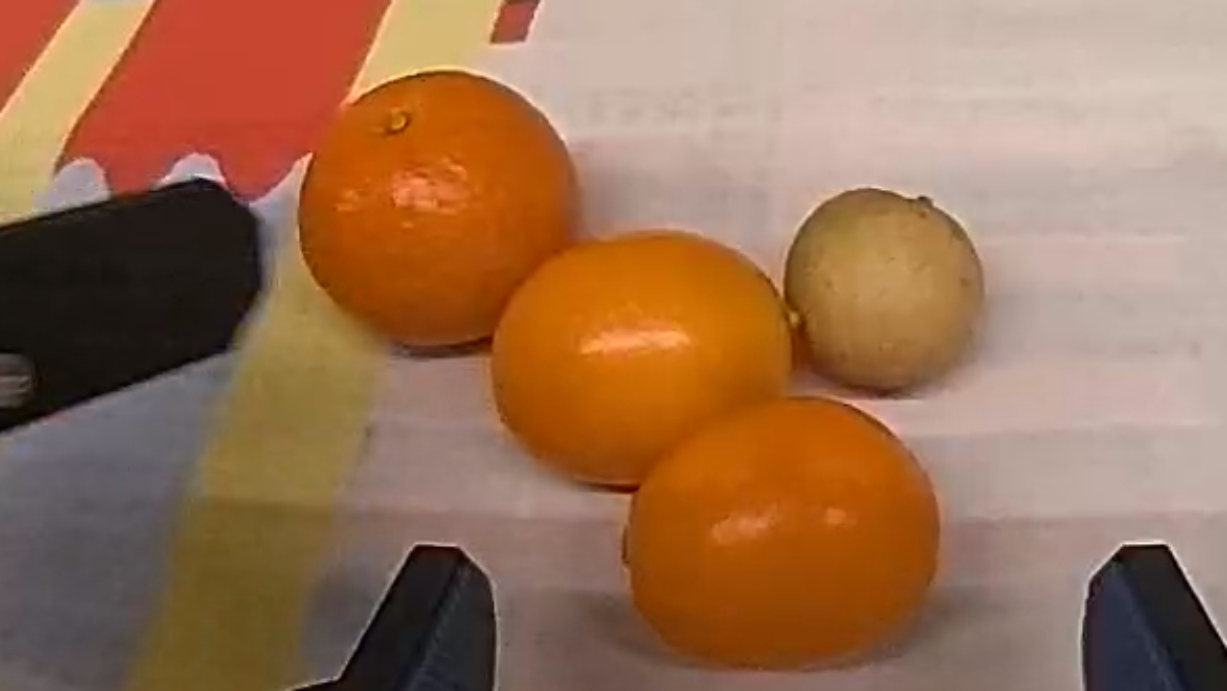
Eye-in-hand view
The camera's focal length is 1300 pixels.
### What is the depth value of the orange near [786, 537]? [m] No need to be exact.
0.13m

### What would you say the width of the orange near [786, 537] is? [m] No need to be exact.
0.03m

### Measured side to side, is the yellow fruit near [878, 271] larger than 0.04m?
no

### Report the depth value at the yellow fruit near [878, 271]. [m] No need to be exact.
0.16m

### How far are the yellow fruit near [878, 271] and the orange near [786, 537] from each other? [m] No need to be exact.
0.04m

